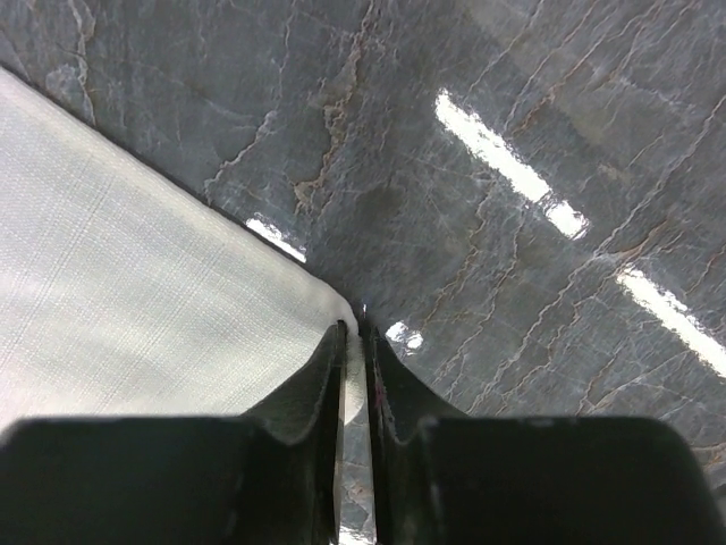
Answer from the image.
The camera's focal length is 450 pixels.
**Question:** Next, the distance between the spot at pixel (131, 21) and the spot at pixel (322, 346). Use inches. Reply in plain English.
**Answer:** Measured point to point, the spot at pixel (131, 21) and the spot at pixel (322, 346) are 4.0 in apart.

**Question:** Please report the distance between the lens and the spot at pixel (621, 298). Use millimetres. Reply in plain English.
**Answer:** The distance between the lens and the spot at pixel (621, 298) is 144 mm.

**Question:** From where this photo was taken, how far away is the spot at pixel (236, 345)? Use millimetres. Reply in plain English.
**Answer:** Along the camera's viewing axis, the spot at pixel (236, 345) is 157 mm out.

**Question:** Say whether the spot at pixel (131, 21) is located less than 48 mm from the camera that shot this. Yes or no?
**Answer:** no

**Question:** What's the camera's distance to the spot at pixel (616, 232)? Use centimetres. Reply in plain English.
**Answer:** Looking through the camera, the spot at pixel (616, 232) is about 13.4 cm away.

